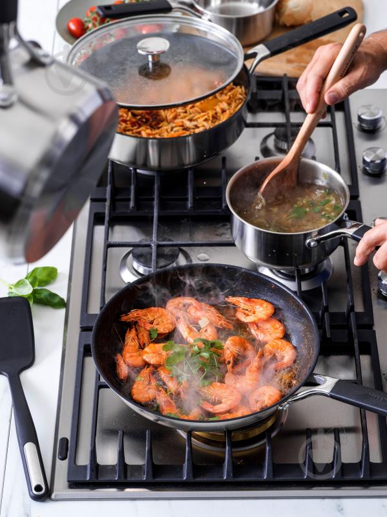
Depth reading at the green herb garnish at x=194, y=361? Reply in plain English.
The distance from the camera to the green herb garnish at x=194, y=361 is 4.2 ft.

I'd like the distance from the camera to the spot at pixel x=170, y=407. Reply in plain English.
Seen from the camera, the spot at pixel x=170, y=407 lies at a depth of 4.0 ft.

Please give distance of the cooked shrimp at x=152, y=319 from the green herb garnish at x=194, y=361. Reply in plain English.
The actual distance between the cooked shrimp at x=152, y=319 and the green herb garnish at x=194, y=361 is close to 0.3 ft.

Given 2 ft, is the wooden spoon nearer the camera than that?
no

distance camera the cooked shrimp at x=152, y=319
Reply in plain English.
The cooked shrimp at x=152, y=319 is at a depth of 4.3 ft.

